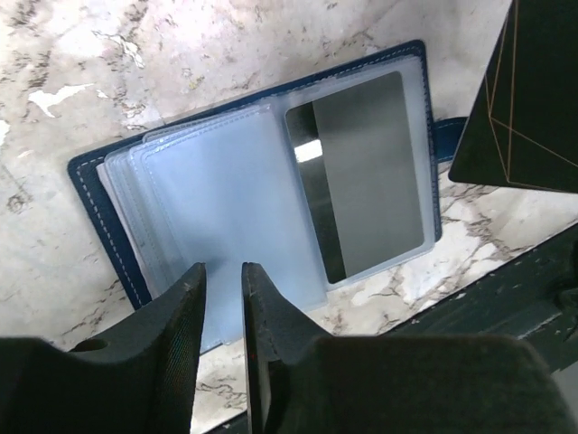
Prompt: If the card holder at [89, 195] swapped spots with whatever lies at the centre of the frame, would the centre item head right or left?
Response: Left.

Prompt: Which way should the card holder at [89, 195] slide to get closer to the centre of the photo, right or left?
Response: Right.

